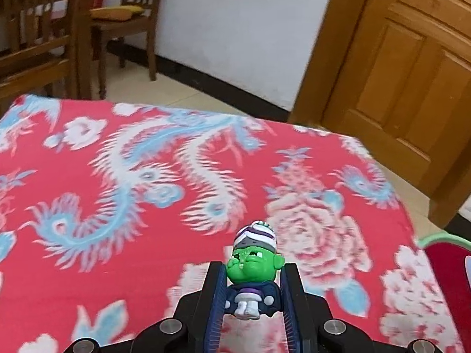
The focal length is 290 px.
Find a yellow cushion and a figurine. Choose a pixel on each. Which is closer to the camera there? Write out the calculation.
Yellow cushion: at (114, 14), depth ≈ 123.5 cm
Figurine: at (253, 265), depth ≈ 11.8 cm
Comparison: 11.8 < 123.5
Answer: figurine
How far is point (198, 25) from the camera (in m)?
1.45
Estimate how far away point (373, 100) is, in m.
1.42
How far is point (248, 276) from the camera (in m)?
0.12
